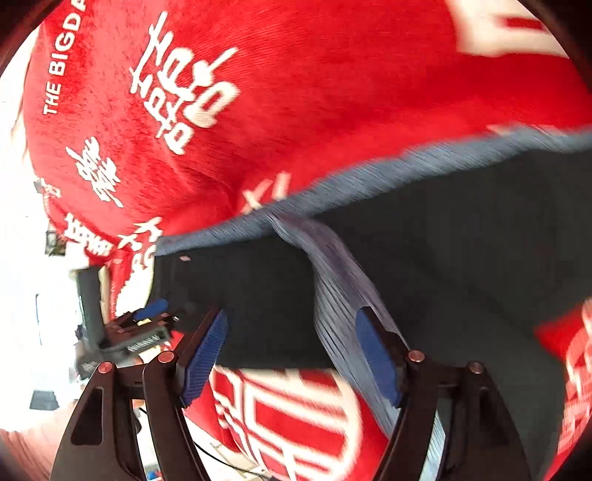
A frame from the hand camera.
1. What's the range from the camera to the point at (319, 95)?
0.168 meters
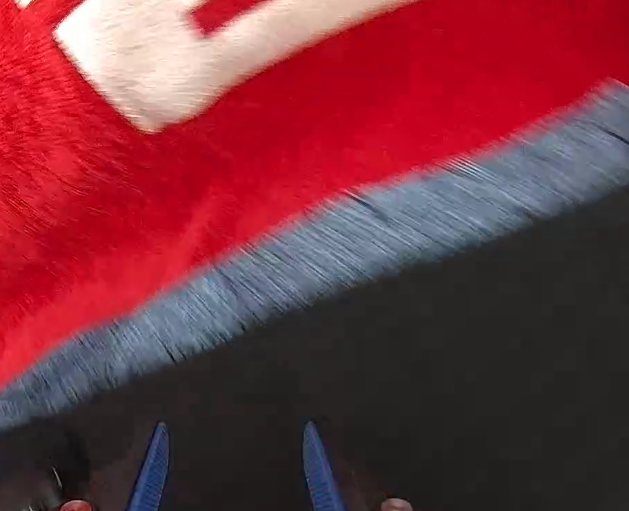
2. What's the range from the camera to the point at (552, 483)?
0.107 meters
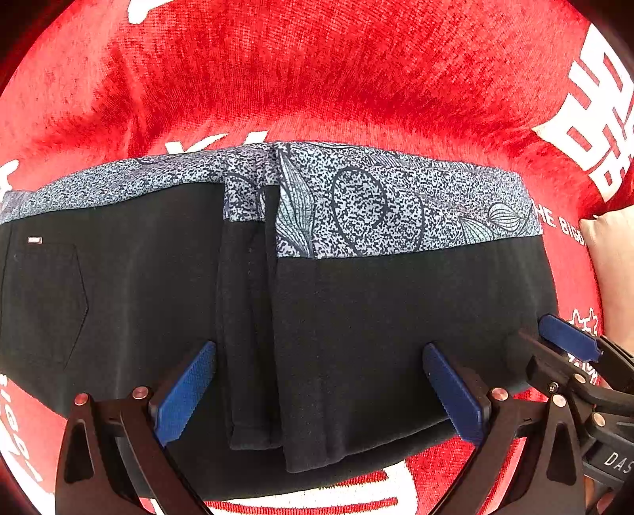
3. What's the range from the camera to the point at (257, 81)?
0.128 meters
